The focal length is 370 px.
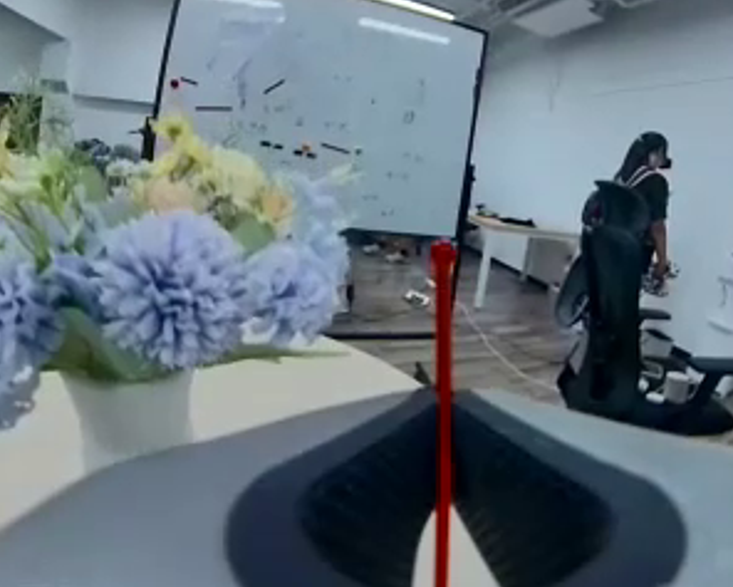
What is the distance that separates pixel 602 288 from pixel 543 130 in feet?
10.090

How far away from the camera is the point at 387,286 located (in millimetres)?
3336

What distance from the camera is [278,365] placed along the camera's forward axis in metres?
0.655

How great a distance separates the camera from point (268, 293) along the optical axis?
14.9 cm

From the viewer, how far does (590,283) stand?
1220 millimetres

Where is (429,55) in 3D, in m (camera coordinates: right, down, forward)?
(0.213, -0.893, 1.202)

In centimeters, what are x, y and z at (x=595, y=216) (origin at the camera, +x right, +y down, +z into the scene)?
(73.5, -22.5, 103.6)

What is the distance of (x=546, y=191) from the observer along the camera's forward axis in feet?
11.351

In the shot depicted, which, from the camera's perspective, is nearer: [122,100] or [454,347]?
[454,347]

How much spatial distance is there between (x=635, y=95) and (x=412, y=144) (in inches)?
99.97

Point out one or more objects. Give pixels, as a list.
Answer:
- star stick (446, 315)

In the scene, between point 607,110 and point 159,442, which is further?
point 607,110

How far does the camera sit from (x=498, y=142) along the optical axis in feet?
13.690

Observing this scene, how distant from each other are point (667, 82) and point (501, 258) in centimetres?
268.6

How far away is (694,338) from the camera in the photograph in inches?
81.53

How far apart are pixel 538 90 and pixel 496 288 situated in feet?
7.618

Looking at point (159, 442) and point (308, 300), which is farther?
point (159, 442)

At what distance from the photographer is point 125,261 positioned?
126 millimetres
